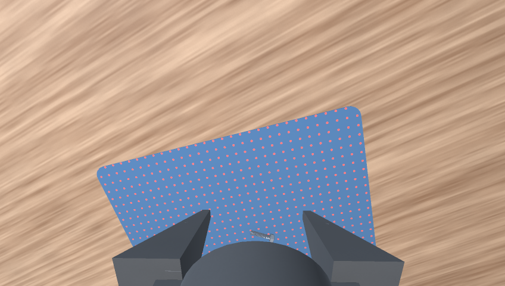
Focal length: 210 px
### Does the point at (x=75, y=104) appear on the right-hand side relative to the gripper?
Nope

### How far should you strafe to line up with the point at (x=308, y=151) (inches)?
Right: 2.1 in

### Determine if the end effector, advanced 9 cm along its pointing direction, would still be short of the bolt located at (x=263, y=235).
Nope

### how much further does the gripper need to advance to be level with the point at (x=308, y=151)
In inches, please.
About 2.5 in

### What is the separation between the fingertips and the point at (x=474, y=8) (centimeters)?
About 24.3 cm

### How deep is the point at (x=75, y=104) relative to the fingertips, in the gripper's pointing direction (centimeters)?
About 6.9 cm

